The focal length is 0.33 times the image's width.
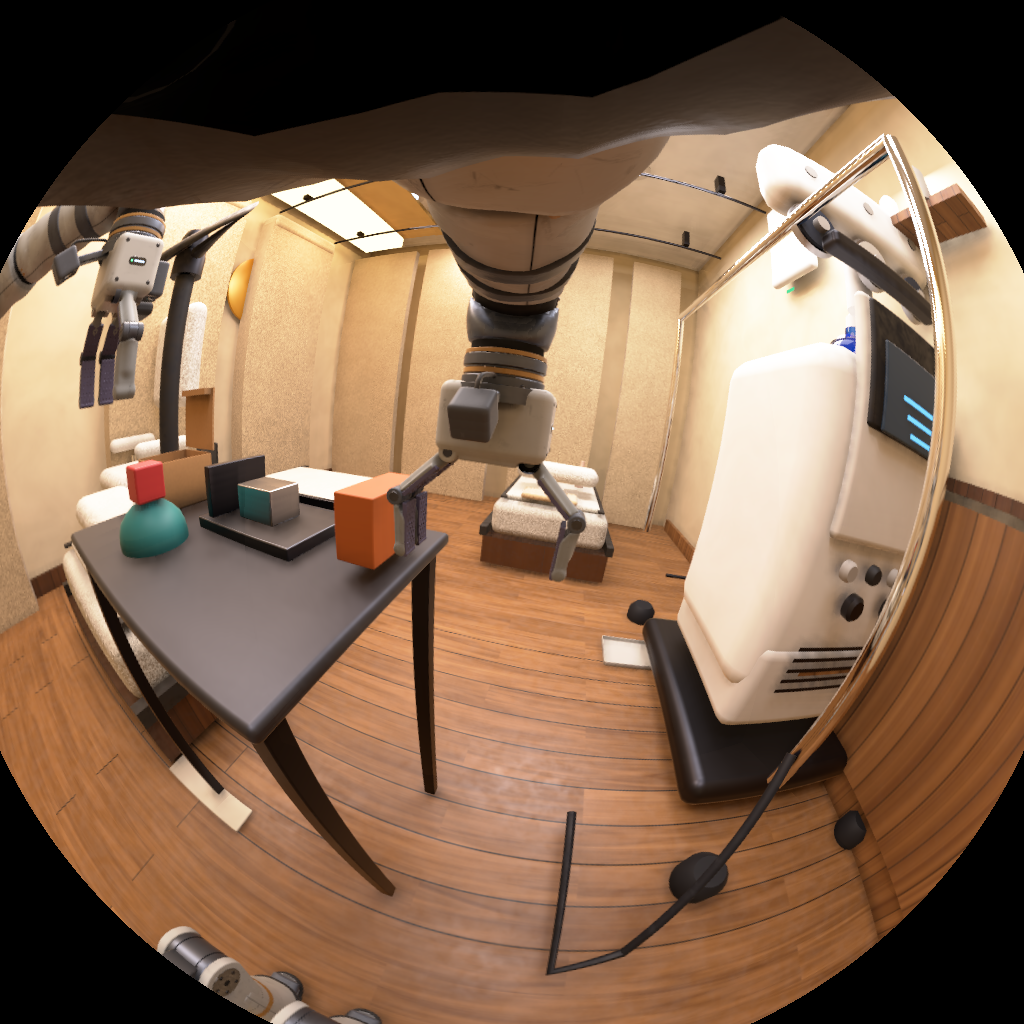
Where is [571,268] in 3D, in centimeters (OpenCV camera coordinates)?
(3.1, -12.8, 14.5)

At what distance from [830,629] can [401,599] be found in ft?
5.808

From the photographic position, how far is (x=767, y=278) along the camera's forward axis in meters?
1.457

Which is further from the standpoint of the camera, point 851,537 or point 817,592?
point 817,592

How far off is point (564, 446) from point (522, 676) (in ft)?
7.988

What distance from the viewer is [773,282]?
1251mm

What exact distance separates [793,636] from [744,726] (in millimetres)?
434

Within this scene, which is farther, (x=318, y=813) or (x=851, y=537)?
(x=851, y=537)

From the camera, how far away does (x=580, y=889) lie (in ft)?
1.441

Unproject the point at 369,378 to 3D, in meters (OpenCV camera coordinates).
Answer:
(-1.594, -1.493, 3.383)

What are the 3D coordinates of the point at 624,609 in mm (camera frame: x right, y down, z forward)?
(641, 555, 1815)

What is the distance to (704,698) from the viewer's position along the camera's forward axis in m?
0.928

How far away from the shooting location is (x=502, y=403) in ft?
0.744

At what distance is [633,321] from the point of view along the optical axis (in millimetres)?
2798

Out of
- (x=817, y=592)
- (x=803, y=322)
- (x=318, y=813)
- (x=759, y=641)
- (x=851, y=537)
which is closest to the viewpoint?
(x=318, y=813)

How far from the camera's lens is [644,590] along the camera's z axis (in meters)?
2.062

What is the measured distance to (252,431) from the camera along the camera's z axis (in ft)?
7.324

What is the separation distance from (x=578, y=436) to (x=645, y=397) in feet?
2.538

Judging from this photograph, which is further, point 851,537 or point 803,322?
point 803,322

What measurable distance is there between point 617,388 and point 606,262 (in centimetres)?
135.4

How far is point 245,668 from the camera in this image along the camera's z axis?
0.180 meters

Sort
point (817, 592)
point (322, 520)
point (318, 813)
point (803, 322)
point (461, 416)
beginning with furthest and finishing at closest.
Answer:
point (803, 322) → point (817, 592) → point (322, 520) → point (318, 813) → point (461, 416)

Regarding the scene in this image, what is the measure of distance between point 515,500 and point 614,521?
1.598 m
